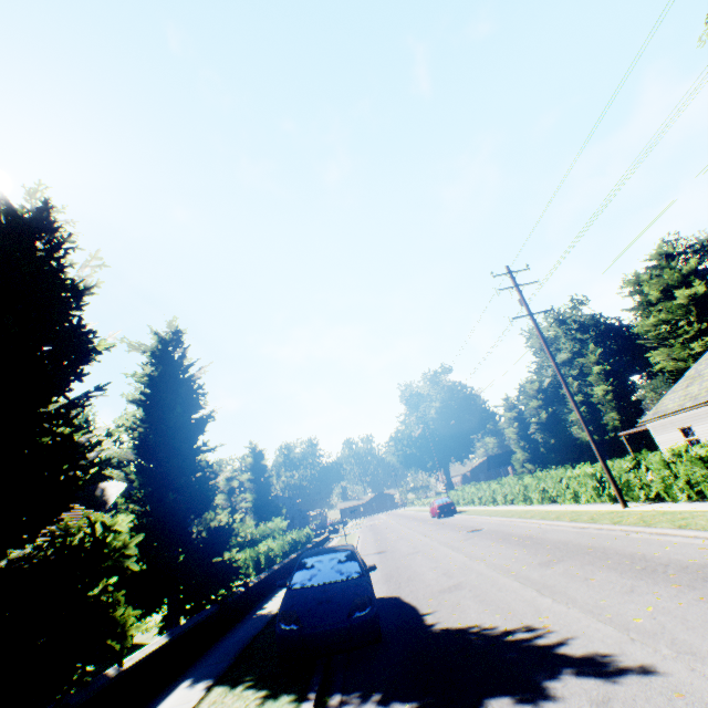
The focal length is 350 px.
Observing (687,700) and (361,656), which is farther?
(361,656)

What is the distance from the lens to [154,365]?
1241 centimetres

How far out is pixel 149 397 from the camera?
42.0 ft

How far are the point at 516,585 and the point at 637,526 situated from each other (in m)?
5.21

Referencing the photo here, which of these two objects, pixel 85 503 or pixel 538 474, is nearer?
pixel 538 474

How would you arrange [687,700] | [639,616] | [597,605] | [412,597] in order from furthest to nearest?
[412,597], [597,605], [639,616], [687,700]

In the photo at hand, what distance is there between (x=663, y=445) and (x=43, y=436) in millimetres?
31414

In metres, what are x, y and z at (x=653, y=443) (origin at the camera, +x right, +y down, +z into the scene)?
(38.54, 11.47, 45.59)

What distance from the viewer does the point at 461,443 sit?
206 ft

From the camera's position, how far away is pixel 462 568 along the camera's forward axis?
1105 cm

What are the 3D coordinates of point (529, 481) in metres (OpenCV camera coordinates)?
(11.53, 8.40, 23.28)

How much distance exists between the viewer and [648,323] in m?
47.8

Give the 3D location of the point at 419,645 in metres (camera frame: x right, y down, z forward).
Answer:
(1.15, 5.09, 6.18)

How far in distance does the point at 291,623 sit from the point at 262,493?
50.8 m

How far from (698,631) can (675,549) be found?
448 centimetres

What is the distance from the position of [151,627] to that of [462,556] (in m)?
12.4

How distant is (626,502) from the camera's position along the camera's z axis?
15.0 meters

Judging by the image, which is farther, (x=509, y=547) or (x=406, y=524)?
(x=406, y=524)

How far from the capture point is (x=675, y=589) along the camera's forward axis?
5.88 m

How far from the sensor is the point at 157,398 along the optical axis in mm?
12688

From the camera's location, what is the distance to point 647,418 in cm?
2392

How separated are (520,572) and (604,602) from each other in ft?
10.8

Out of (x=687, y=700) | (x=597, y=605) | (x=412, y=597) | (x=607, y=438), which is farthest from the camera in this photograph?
(x=607, y=438)
